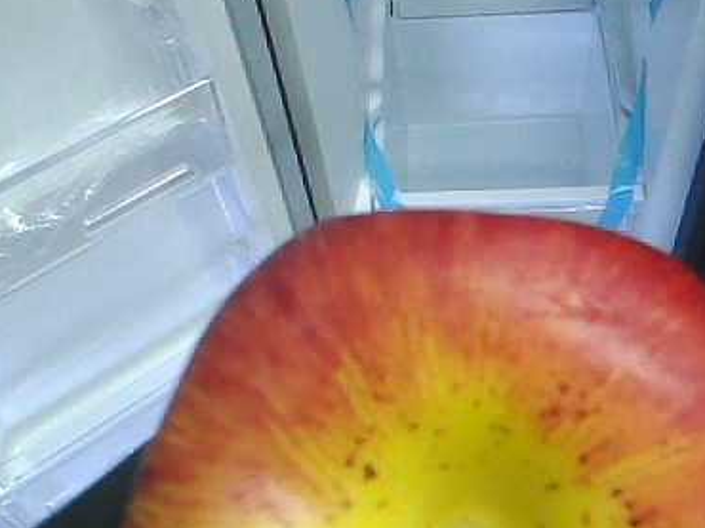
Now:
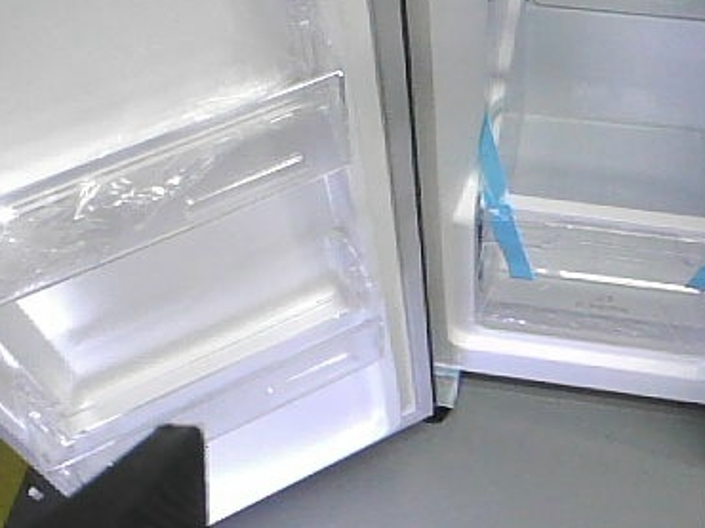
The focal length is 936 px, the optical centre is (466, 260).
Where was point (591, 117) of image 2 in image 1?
[471, 117]
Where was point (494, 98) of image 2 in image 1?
[372, 107]
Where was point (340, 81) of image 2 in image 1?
[212, 88]
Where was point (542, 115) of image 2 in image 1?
[424, 122]
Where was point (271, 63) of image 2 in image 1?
[146, 84]
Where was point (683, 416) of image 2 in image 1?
hidden
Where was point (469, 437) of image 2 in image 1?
hidden
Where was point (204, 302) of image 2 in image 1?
[119, 331]
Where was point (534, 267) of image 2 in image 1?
hidden
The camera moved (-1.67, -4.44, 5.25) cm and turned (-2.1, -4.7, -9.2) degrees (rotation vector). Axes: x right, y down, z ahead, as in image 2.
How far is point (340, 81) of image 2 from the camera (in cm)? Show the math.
Same point in image 1: (212, 88)
Lens distortion: small
With the camera's turn undone = (212, 88) rotated by (2.1, 4.7, 9.2) degrees = (324, 24)
Disparity in y = 24 - 81 = -57 px
Pixels from centre = 24 - 260 = -236 px
Depth = (focal length * move down - pixels from centre * move ahead) / disparity = (936 * (-4.44) - (-236) * 5.25) / (-57) = (-4155.84 - (-1239)) / (-57) = -2916.84 / (-57) = 51.2 cm
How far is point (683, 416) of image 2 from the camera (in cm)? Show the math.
Same point in image 1: hidden, so can't triangulate
Depth ~ 119.7 cm
